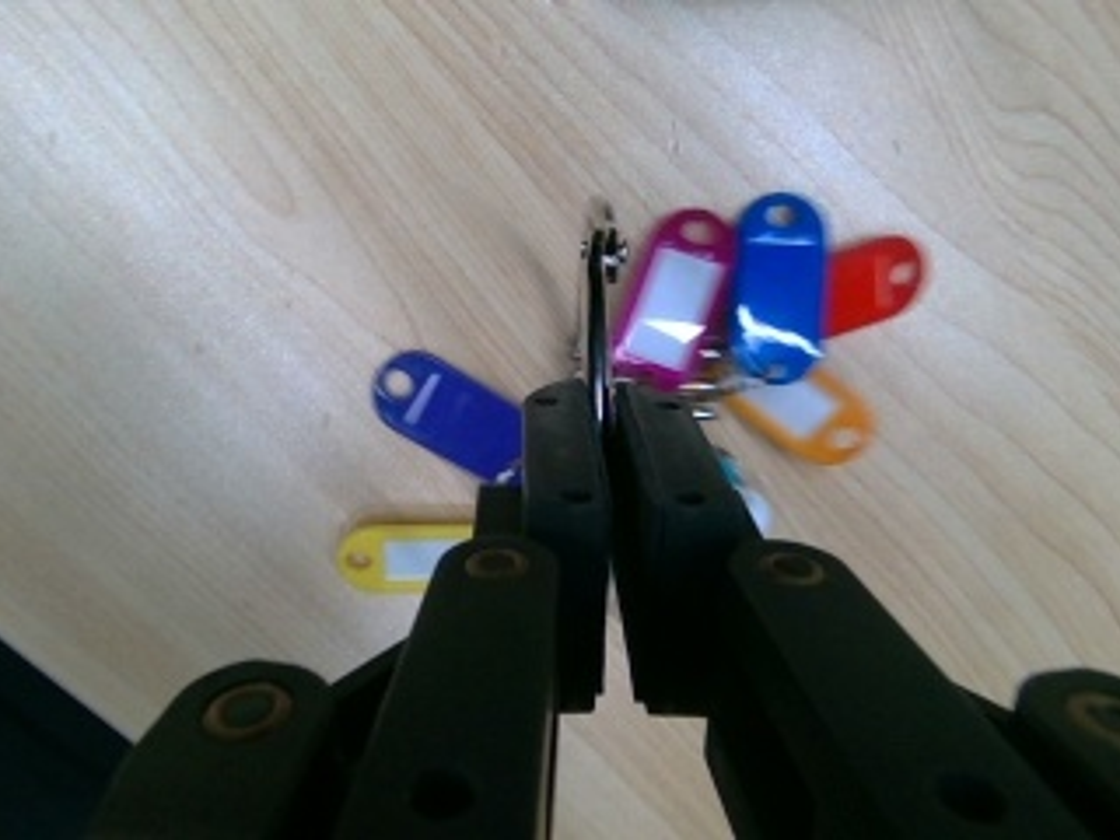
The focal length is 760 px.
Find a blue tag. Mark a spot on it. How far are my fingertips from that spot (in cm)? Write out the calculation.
Where the fingertips would meet: at (597, 464), depth ≈ 11.2 cm
Blue tag: at (782, 239), depth ≈ 18.4 cm
Forward = object depth − fingertip depth = 18.4 − 11.2 = 7.2 cm
Right of the fingertips ≈ 5.0 cm
Down from the fingertips ≈ -5.0 cm
Straight-line distance = √(forward² + right² + down²) = √(7.2² + 5.0² + (-5.0)²) = 10.1 cm
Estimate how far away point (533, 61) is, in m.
0.18
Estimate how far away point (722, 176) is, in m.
0.19
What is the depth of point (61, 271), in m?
0.18
